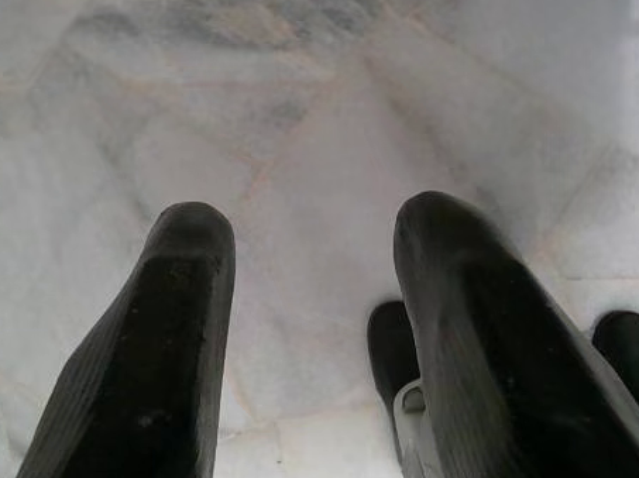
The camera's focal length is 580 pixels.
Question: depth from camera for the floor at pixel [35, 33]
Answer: 71.6 centimeters

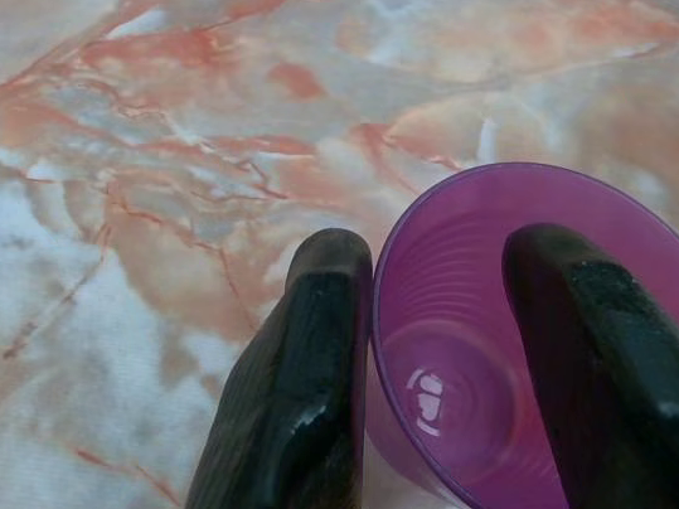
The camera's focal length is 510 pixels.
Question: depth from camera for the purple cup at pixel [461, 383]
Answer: 15.7 centimeters

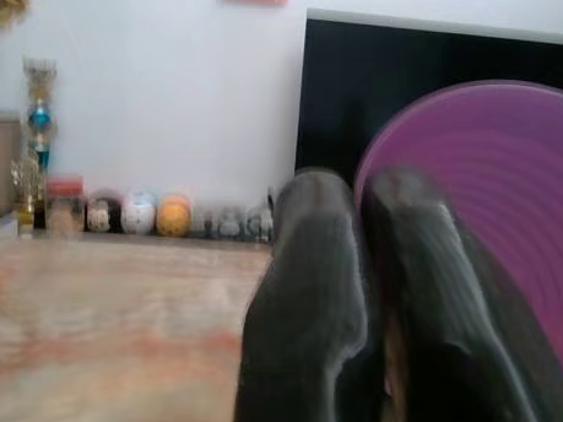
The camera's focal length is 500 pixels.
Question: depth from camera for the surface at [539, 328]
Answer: 6.4 centimeters

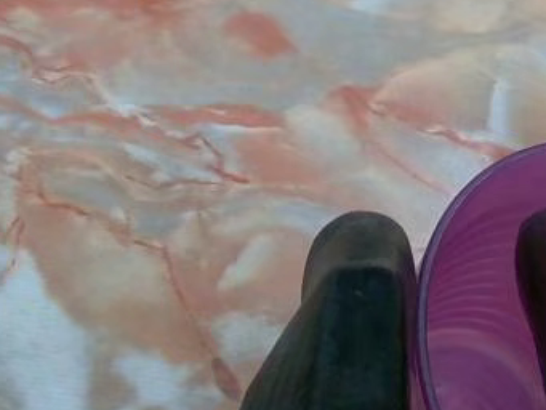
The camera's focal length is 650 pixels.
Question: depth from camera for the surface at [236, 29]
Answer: 23.2 centimeters

